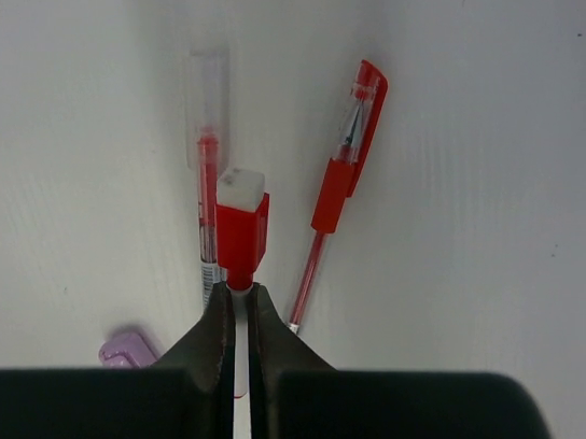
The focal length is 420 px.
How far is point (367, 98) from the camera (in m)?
0.154
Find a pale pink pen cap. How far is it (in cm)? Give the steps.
Location: (128, 350)
Edge pixels: (100, 349), (151, 349)
Span in the image = 151 - 100 = 51 px
Actual span: about 2.4 cm
Distance = focal length * actual span / span in the image = 420 * 2.4 / 51 = 19.8 cm
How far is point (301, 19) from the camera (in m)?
0.151
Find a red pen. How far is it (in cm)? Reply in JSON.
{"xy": [206, 195], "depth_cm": 17.9}
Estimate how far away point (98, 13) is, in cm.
15.8
